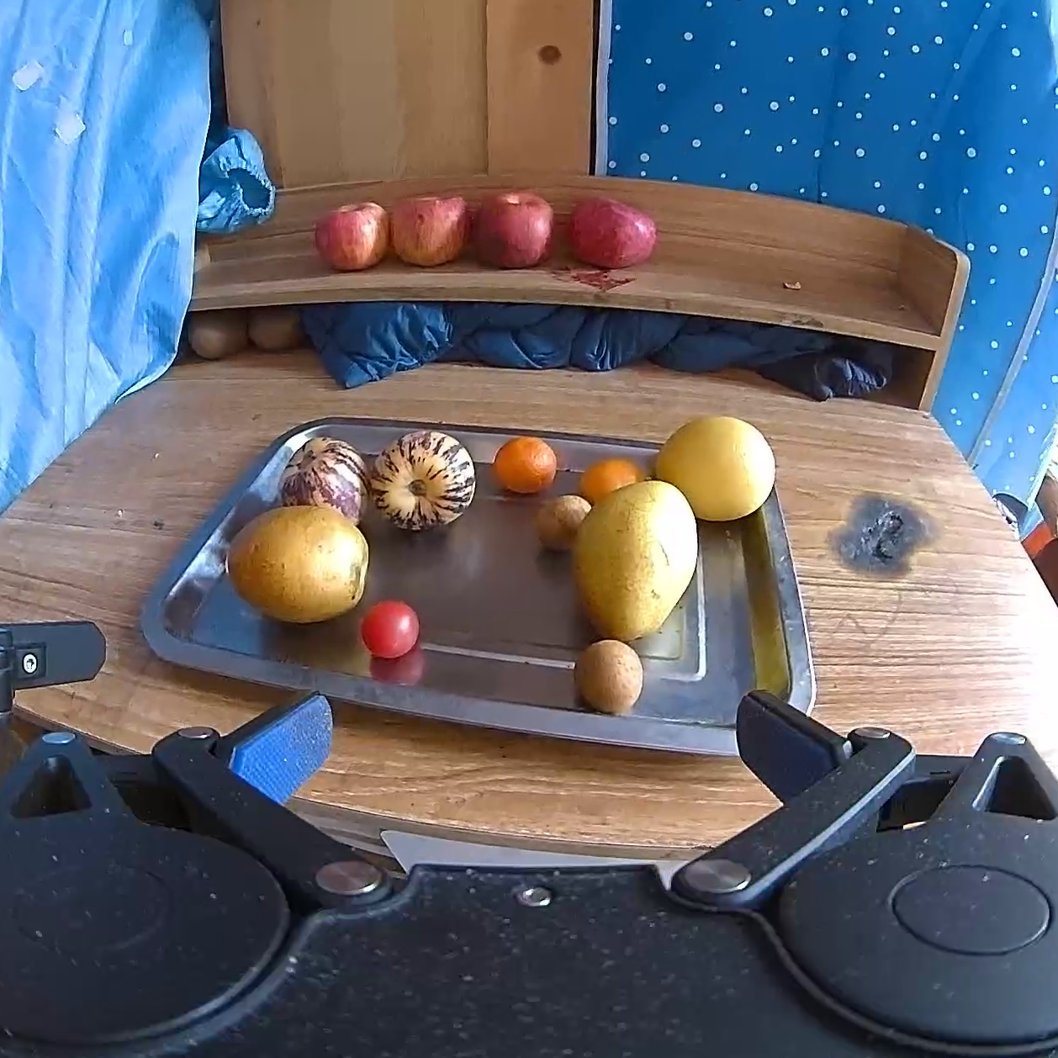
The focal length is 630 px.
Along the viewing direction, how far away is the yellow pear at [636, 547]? Roughly 25 centimetres.
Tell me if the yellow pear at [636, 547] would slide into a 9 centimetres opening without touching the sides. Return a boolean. True
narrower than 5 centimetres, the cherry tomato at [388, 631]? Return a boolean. True
